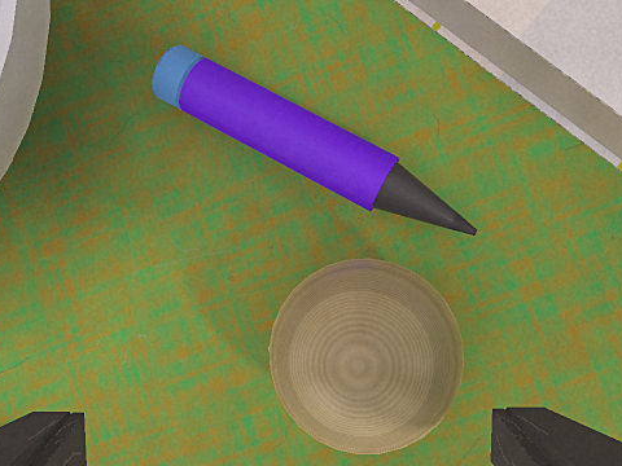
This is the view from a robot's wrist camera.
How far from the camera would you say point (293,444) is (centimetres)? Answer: Roughly 17.5 cm.
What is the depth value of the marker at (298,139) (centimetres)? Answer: I'd say 16.4 cm.
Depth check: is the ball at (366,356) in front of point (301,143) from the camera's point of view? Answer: yep
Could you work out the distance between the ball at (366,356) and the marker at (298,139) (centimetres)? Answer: roughly 5.8 cm
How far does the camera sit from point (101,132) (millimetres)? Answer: Approximately 187 mm.
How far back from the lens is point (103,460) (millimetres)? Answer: Somewhere near 181 mm.
